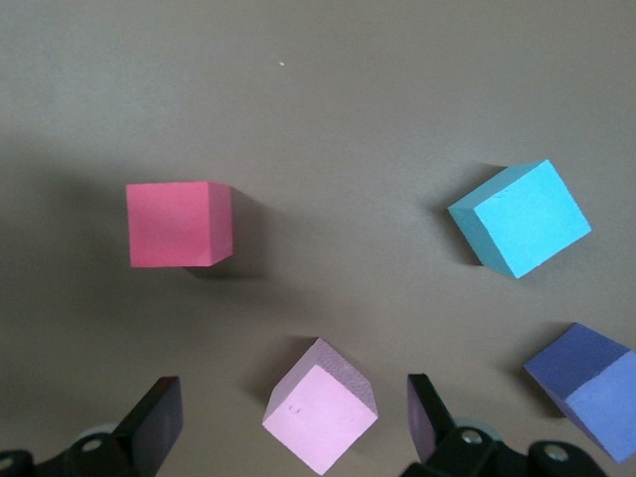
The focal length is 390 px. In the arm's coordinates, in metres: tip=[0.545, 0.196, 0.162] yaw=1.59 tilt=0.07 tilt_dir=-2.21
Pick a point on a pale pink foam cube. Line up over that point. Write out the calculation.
Pale pink foam cube: pixel (320, 418)
Where the gripper would land: (317, 296)
Gap right in the picture ≈ 0.005 m
Gap up in the picture ≈ -0.077 m
Picture right, in the arm's axes = (cos(yaw), sin(yaw)) = (cos(1.59), sin(1.59)) = (-0.019, 1.000)
Picture up, in the arm's axes = (-sin(yaw), cos(yaw)) = (-1.000, -0.019)
Move = gap right × picture right + gap up × picture up = 0.005 × (-0.019, 1.000) + (-0.077) × (-1.000, -0.019) = (0.077, 0.006) m
New position = tip + move = (0.545, 0.196) + (0.077, 0.006) = (0.622, 0.202) m
Distance to move = √(0.077² + 0.006²) = 0.077 m
Lined up already (within 0.02 m)? 0.077 ≥ 0.02, so no
